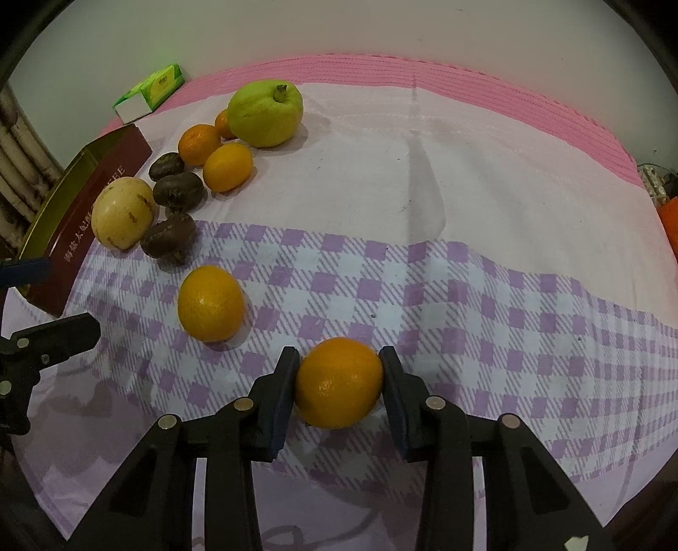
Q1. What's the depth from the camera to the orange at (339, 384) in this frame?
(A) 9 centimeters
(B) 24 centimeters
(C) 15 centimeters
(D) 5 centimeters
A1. A

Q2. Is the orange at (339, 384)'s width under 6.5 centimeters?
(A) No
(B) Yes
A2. B

